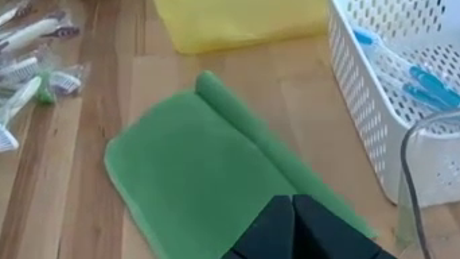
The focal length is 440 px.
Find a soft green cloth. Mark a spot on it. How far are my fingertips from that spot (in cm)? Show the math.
Where the fingertips would meet: at (298, 208), depth ~ 10.9 cm
Soft green cloth: at (201, 163), depth ~ 32.0 cm
Ahead = object depth - fingertip depth = 32.0 - 10.9 = 21.1 cm
Right of the fingertips ~ -5.1 cm
Down from the fingertips ~ 0.3 cm
Straight-line distance = sqrt(ahead**2 + right**2 + down**2) = sqrt(21.1**2 + (-5.1)**2 + 0.3**2) = 21.7 cm
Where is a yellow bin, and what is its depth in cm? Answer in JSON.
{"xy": [222, 12], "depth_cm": 39.0}
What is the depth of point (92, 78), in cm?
40.9
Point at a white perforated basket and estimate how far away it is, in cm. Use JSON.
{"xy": [457, 11], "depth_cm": 38.8}
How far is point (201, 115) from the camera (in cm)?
34.9
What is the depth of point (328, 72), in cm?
39.0
